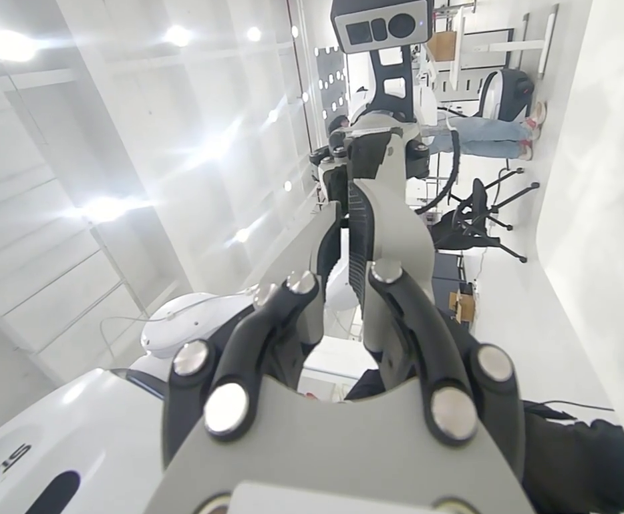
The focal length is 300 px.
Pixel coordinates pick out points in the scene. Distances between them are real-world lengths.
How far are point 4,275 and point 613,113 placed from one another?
4.770 metres

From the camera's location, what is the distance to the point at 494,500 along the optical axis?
0.186 ft

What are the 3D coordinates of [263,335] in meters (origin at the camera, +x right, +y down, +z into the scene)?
(-0.011, 0.019, 0.082)

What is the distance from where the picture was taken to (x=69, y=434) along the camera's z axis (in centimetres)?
36.1

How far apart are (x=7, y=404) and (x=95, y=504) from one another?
15.765 ft

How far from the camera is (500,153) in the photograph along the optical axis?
7.061ft

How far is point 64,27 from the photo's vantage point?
3173mm

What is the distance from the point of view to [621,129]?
223 millimetres

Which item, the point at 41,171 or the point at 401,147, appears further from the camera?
the point at 41,171

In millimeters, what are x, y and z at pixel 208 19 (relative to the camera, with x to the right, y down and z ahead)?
(-1632, -3723, 4195)

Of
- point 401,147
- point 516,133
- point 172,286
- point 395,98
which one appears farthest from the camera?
point 172,286

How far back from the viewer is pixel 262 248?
19.157 feet

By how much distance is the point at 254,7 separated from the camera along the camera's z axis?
15.502ft

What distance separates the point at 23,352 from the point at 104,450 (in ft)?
15.188

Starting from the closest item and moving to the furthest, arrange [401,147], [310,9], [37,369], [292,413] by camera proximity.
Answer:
[292,413], [401,147], [37,369], [310,9]

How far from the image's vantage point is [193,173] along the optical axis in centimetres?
442.7

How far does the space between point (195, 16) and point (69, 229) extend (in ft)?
11.220

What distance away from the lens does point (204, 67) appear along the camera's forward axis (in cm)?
416.7

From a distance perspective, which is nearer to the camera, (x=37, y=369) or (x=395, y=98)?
(x=395, y=98)

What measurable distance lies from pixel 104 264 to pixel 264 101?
3.575 m

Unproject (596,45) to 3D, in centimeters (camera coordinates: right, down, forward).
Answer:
(30.5, -22.4, 25.1)

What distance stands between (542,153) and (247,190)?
4.417 meters

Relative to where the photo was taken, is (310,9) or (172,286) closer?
(172,286)
